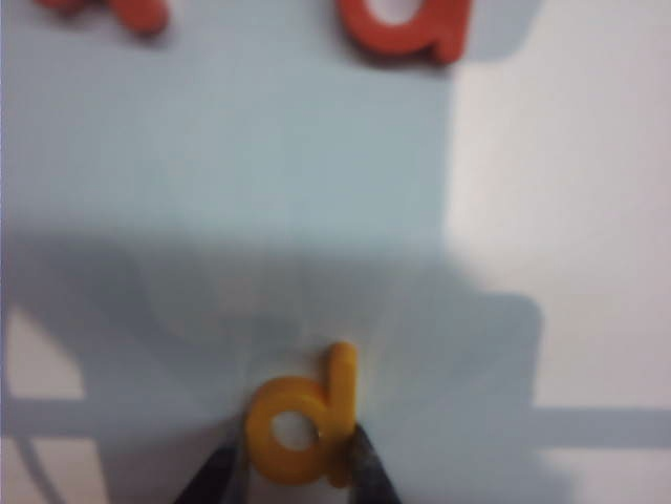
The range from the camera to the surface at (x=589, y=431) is 10 centimetres.
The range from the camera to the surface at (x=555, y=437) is 10 centimetres.
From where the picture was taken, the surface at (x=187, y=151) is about 8 centimetres away.
